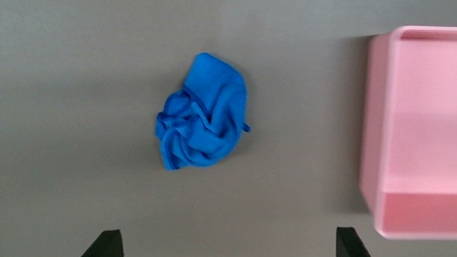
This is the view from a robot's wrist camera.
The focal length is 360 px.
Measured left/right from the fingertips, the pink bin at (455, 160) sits 0.289 metres to the right.
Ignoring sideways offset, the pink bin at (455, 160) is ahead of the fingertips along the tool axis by 0.319 metres.
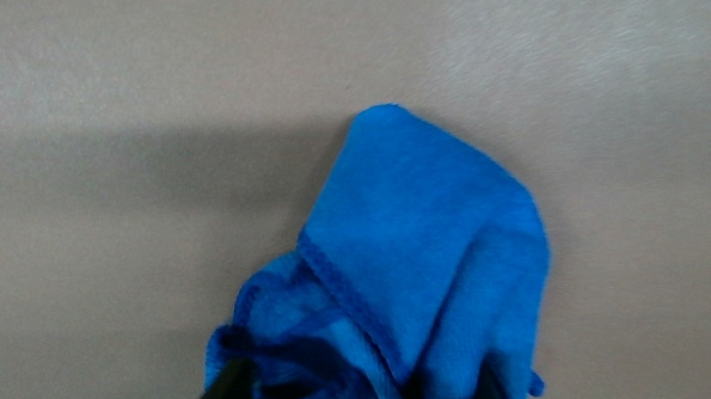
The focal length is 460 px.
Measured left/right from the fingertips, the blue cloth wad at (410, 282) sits 0.017 metres to the right.
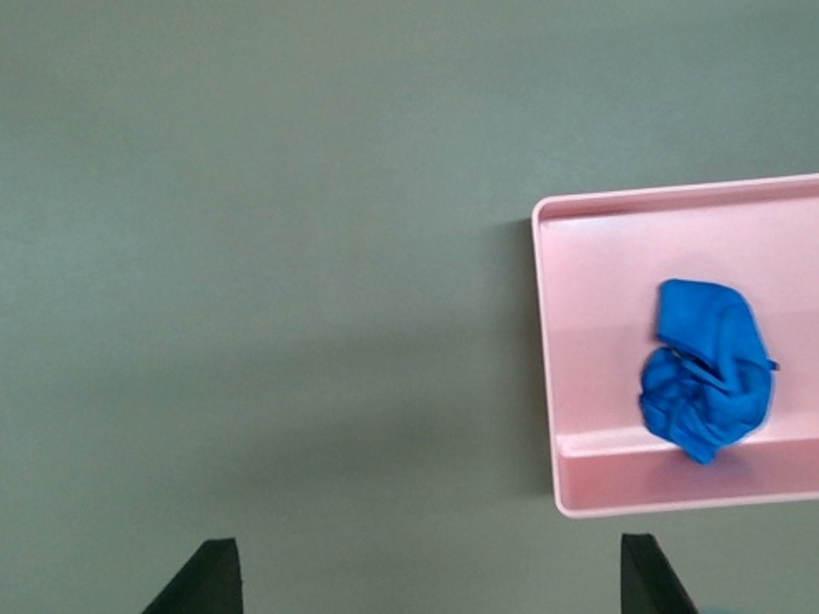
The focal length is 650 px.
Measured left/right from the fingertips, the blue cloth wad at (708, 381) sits 0.201 metres to the right.
